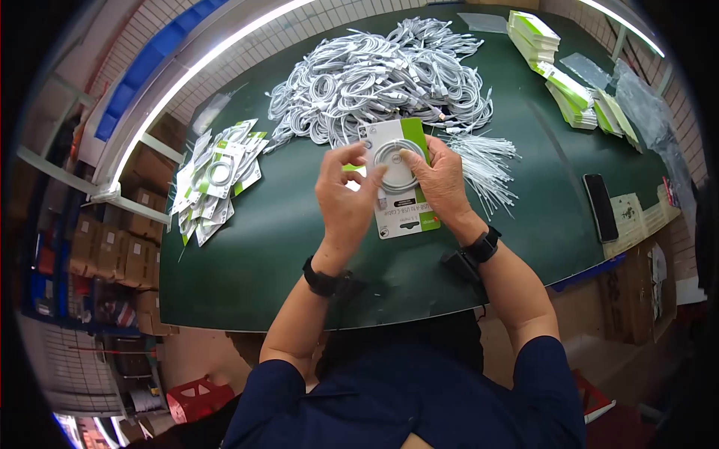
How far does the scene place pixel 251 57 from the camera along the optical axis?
3.464 feet

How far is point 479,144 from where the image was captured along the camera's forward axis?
1.411 feet

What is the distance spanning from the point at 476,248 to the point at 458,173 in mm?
113

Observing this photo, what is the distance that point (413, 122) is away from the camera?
320 millimetres

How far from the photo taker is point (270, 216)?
0.586 meters

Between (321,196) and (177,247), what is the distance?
72.1cm

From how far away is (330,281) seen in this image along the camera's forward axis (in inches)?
13.12

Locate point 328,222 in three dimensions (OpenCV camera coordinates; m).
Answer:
(-0.040, -0.017, 0.309)

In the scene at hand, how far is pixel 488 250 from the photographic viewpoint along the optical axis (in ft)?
0.989

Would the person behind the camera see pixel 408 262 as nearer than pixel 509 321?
No

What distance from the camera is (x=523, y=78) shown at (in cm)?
42.6

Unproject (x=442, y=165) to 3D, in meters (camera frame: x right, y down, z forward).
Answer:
(0.119, -0.101, 0.305)

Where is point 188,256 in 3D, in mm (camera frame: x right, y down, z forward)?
(-566, 72, 619)

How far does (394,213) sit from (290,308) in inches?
8.60

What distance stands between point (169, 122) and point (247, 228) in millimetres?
1770

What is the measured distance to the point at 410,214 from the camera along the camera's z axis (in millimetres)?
353

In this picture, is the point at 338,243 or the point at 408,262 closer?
the point at 338,243

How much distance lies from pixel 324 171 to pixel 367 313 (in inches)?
10.83

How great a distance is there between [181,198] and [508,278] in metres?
0.923

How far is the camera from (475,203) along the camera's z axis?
1.354 feet
